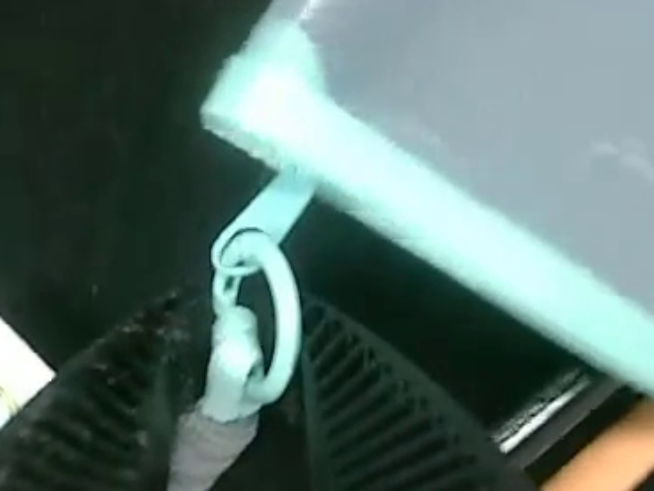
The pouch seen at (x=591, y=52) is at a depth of 6.4 inches.
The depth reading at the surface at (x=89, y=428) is 3.9 inches.
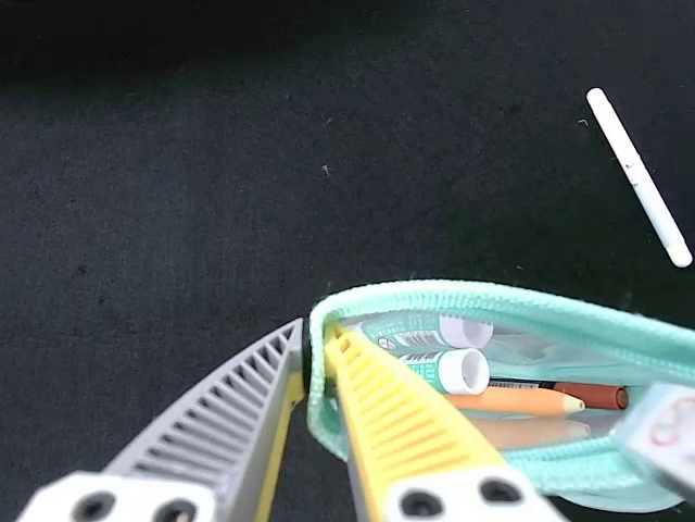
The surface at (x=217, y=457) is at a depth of 3.3 inches.
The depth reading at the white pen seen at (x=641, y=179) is 11.7 inches.
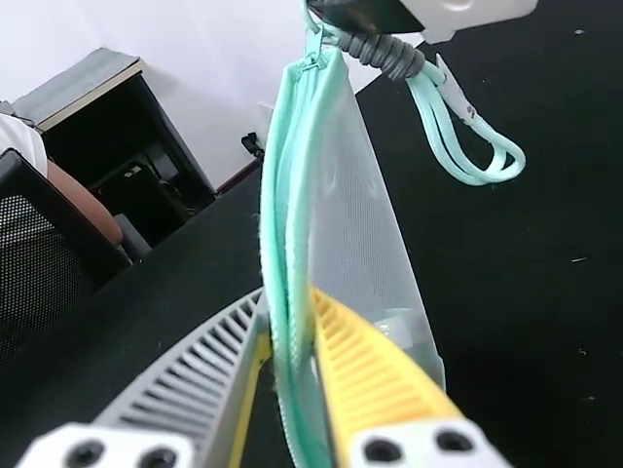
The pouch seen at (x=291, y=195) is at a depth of 5.1 inches.
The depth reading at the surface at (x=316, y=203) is 5.5 inches.
